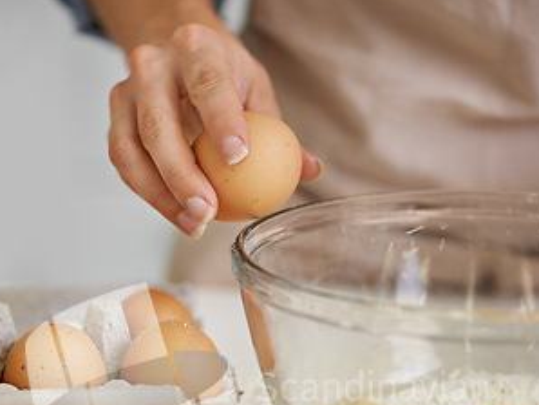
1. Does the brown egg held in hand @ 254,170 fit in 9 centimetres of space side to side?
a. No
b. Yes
b
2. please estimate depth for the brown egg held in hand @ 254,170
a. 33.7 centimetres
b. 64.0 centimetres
b
